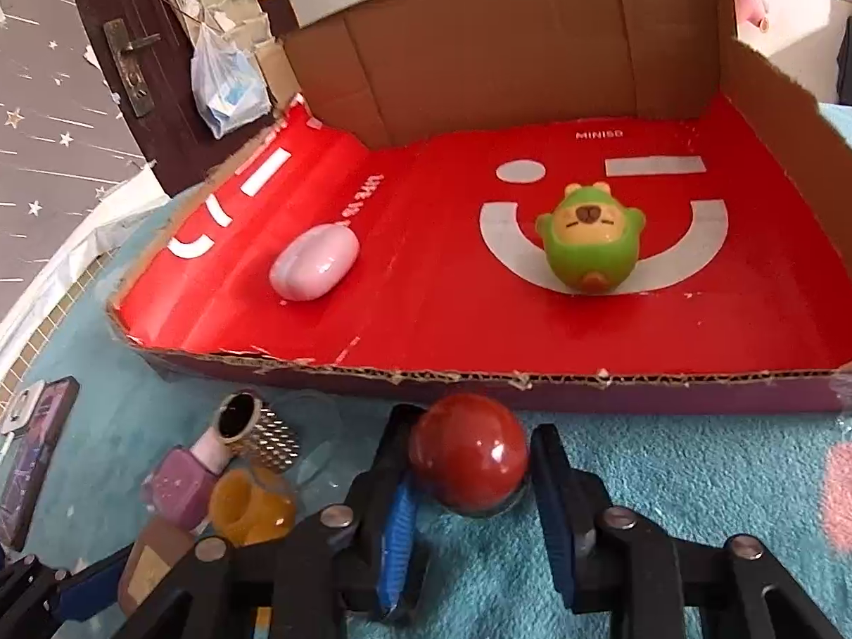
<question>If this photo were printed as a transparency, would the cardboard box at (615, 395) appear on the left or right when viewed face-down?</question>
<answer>left</answer>
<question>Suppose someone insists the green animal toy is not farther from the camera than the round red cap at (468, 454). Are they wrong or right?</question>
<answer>wrong</answer>
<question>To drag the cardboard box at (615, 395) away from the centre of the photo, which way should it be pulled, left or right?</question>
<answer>right</answer>
